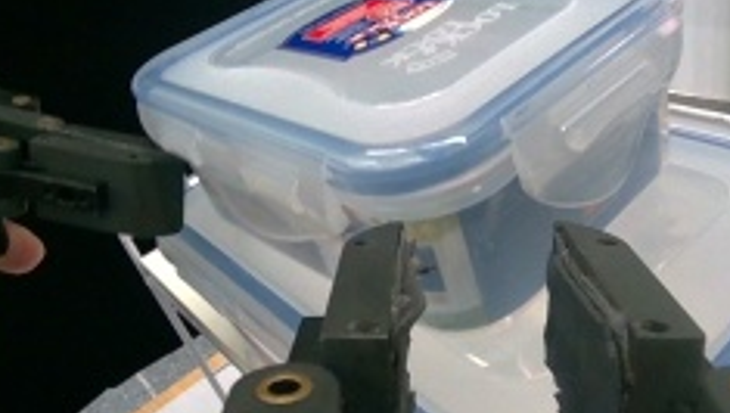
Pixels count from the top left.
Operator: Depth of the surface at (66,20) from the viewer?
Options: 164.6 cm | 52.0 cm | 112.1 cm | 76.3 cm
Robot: 112.1 cm
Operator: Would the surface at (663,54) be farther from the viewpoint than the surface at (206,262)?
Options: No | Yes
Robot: No
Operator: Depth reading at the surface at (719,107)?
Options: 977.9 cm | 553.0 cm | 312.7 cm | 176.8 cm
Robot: 176.8 cm
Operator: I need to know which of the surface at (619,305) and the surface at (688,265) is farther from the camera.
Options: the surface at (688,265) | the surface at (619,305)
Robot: the surface at (688,265)
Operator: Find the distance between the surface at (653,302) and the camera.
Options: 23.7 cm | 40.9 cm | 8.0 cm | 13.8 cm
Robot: 8.0 cm
